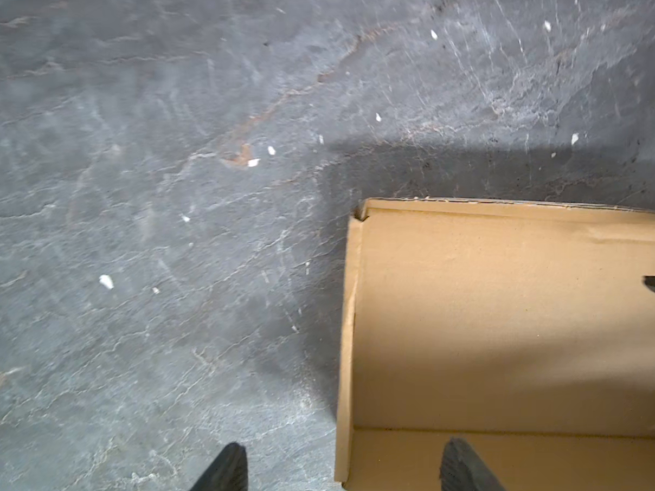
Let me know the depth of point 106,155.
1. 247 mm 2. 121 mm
1

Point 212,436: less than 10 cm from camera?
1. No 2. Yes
1

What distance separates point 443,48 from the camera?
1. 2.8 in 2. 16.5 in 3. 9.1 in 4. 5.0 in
3

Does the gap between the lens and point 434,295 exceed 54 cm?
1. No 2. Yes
1

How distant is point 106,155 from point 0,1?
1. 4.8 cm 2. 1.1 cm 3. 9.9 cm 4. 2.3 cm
3

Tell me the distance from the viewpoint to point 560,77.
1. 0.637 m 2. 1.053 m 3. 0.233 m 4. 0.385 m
3

